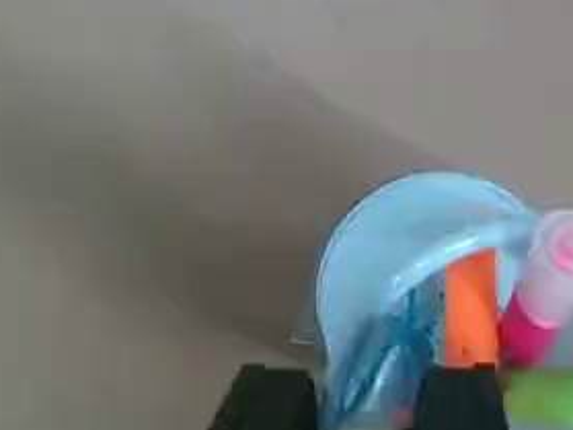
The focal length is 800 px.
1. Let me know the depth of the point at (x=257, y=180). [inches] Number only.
10.0
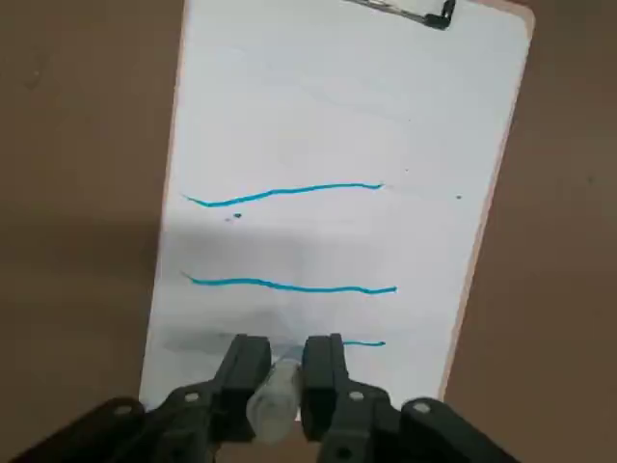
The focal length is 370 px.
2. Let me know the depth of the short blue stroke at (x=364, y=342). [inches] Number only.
10.6
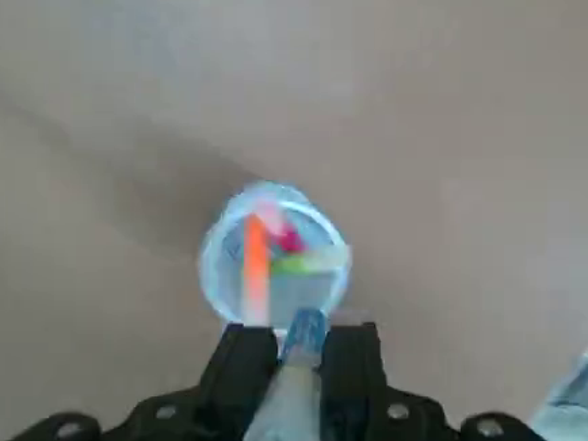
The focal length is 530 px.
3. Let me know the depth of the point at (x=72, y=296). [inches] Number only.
16.6
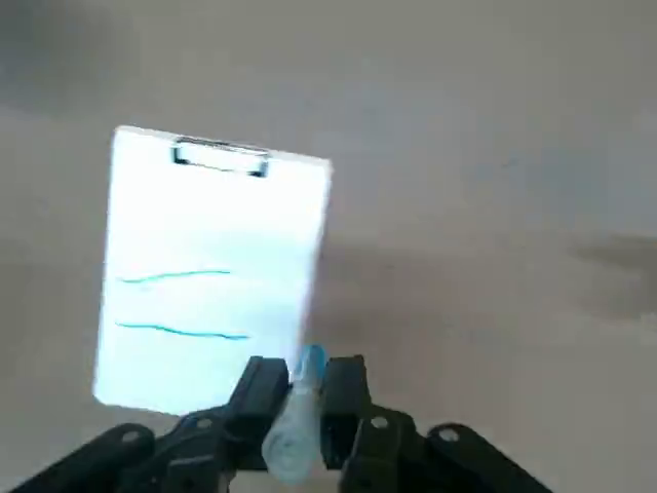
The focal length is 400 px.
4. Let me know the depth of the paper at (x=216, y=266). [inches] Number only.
16.6
